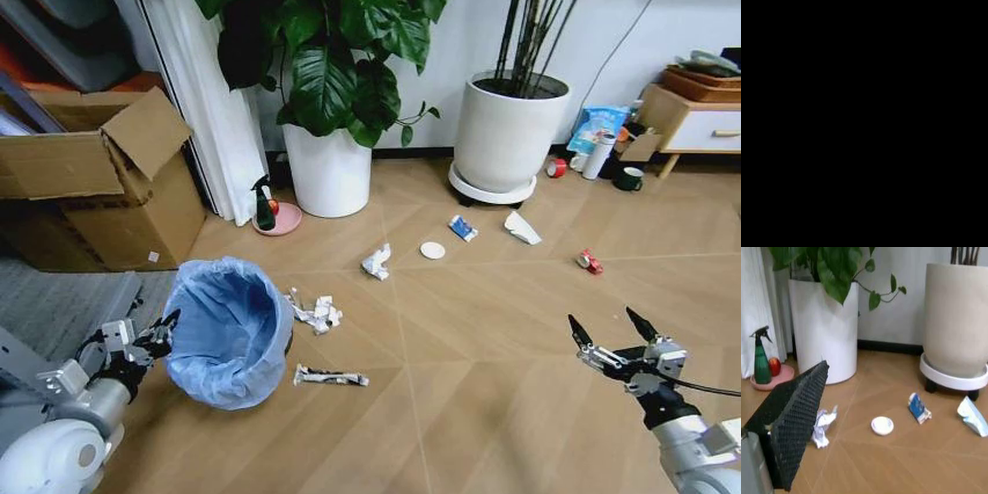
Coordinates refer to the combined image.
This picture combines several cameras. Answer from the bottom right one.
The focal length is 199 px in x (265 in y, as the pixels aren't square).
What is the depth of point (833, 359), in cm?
110.2
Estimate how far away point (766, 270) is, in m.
1.097
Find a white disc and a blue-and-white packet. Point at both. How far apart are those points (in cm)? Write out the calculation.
White disc: at (882, 427), depth ≈ 85.4 cm
Blue-and-white packet: at (918, 407), depth ≈ 92.9 cm
Gap across the image ≈ 17.3 cm
Depth gap = 92.9 - 85.4 = 7.5 cm
Distance = √(gap across the image² + depth gap²) = √(17.3² + 7.5²) = 18.9 cm
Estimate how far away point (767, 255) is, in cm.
109.0
